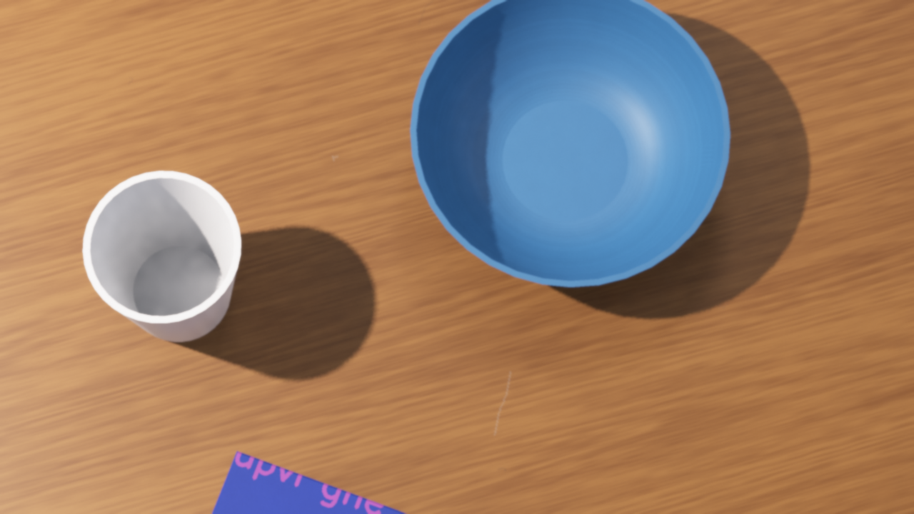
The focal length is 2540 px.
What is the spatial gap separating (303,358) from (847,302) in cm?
27.3

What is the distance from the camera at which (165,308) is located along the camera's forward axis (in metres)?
1.259

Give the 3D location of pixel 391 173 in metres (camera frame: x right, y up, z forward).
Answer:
(-0.033, 0.042, 1.283)

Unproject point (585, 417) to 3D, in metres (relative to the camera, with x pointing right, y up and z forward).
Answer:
(0.064, -0.079, 1.251)

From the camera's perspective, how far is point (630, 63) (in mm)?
1280

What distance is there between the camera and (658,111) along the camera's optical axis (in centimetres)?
127.9

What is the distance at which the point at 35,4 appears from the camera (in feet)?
4.280

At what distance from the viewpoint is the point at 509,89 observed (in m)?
1.286

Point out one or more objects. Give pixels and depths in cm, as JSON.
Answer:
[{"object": "cup", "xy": [164, 253], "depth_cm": 126.6}]

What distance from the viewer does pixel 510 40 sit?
1.275 meters

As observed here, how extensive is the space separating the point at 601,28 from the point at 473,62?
0.067 m

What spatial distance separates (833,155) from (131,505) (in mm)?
394

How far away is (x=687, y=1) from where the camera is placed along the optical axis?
1.309 metres

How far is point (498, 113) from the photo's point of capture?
1286mm
